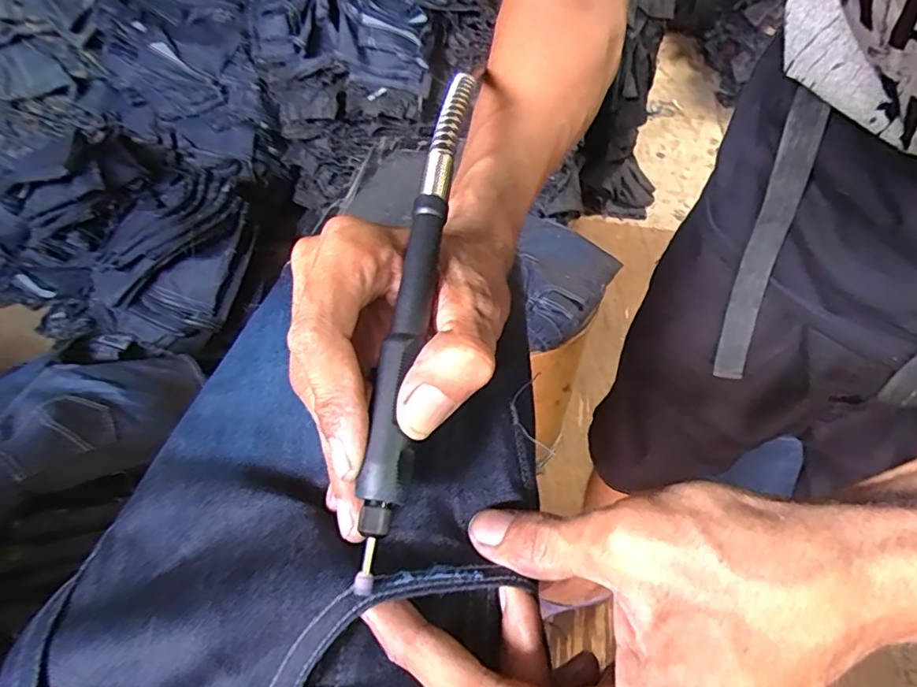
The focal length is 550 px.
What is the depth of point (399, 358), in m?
0.21
